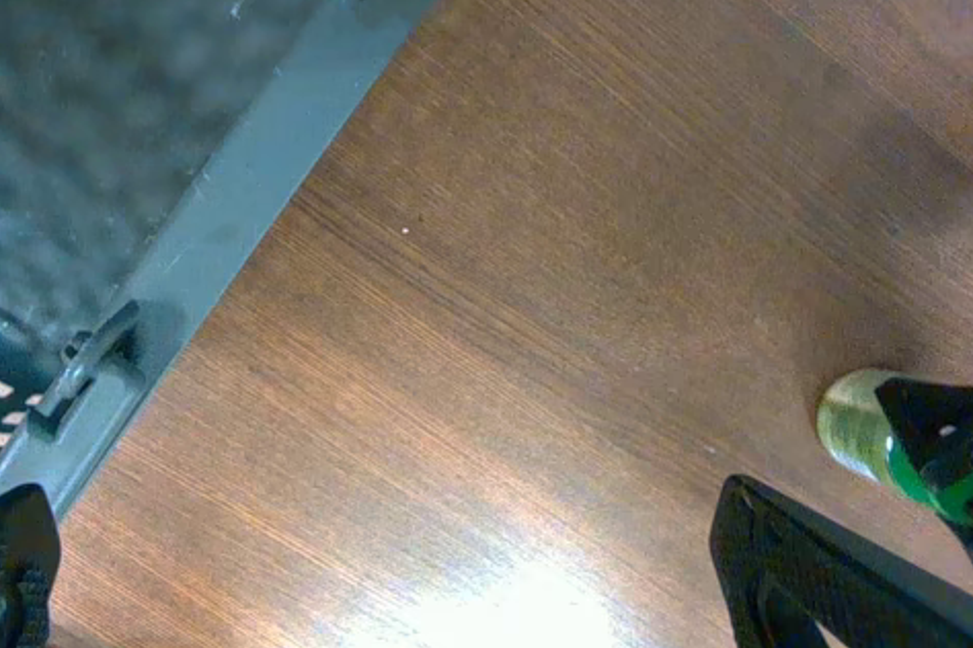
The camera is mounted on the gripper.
### what sideways move puts the gripper in line with the green-lidded jar (inches)?
right by 11.0

### Question for the scene: gripper goes 6 inches ahead in its facing direction — is the green-lidded jar still beyond it?
Yep.

